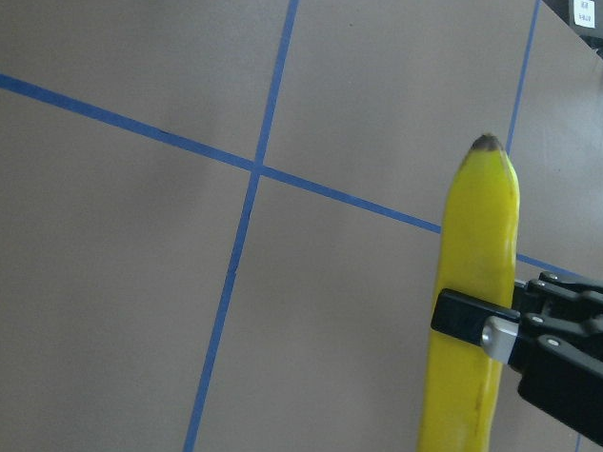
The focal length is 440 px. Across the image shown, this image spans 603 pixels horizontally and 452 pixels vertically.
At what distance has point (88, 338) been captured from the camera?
35.9 centimetres

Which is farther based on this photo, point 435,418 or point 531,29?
point 531,29

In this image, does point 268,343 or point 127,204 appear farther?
point 268,343

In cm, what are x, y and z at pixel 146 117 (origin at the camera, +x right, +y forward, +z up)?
(-13.2, 37.5, 9.2)

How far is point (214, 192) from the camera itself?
0.412 meters

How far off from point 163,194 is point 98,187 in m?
0.052

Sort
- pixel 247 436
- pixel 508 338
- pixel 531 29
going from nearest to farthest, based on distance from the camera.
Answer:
pixel 508 338 → pixel 247 436 → pixel 531 29

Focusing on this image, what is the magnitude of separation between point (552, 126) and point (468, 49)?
0.238m

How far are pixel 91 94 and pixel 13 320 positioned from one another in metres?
0.184

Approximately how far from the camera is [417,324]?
1.891ft

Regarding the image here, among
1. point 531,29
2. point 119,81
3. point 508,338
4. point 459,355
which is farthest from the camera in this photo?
point 531,29

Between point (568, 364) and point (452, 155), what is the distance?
0.456m

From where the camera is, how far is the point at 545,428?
2.554ft

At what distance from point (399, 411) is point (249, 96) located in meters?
0.428

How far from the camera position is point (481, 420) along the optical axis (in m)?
0.233

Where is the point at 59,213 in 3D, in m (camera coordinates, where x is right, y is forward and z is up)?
(-0.188, 0.343, 0.010)

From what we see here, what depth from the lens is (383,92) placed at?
0.521 metres

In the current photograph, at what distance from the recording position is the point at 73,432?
1.171 feet

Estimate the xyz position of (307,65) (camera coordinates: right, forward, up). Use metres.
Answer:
(0.006, 0.461, 0.167)

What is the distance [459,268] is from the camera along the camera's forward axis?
226 mm

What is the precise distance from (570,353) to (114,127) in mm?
346

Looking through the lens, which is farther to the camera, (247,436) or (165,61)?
(247,436)

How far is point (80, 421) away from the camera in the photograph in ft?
1.180
